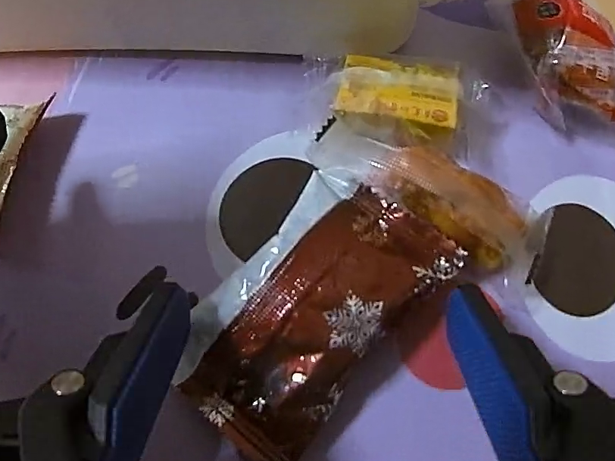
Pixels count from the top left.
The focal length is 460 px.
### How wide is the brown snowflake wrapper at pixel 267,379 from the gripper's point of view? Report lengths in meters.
0.034 m

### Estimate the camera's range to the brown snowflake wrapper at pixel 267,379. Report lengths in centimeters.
11.1 cm

